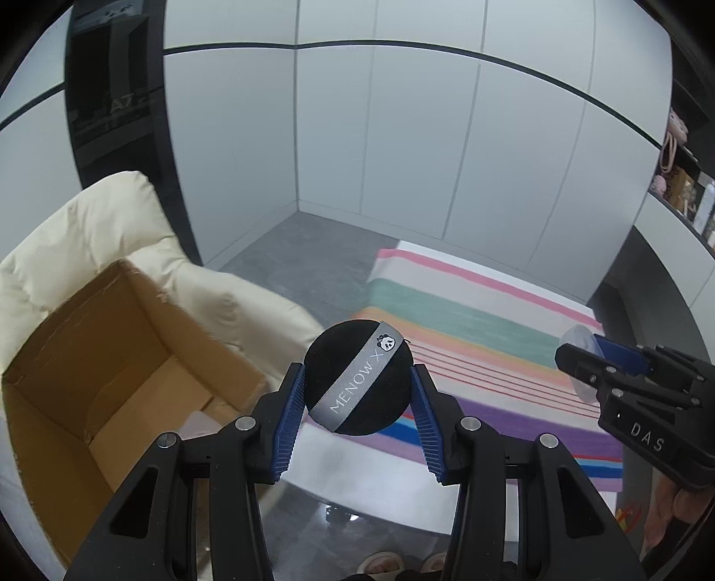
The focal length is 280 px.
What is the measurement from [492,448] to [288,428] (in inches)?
2.54

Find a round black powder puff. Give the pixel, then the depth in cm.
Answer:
(357, 385), 11.2 cm

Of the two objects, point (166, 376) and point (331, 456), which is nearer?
point (331, 456)

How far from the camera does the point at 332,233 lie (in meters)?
1.49

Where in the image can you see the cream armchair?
(89, 232)

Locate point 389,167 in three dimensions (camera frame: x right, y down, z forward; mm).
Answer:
(168, -656, 1221)

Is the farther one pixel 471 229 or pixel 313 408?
pixel 471 229

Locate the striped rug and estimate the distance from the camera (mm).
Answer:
(469, 321), 466 mm

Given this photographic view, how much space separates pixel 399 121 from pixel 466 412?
120.2 cm

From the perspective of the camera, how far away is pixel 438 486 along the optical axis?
0.891ft

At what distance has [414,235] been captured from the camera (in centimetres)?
141.4

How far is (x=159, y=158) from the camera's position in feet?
2.26

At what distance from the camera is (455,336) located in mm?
439

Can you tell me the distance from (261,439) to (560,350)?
7.36 inches

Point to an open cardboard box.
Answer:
(89,380)

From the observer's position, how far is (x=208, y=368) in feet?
0.92

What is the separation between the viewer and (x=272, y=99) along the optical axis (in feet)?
3.37

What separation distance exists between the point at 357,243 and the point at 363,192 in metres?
0.28

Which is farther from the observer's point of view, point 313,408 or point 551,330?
point 551,330

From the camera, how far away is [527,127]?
79.2 cm

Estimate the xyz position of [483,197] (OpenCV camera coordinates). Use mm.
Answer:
(590, -479, 1103)
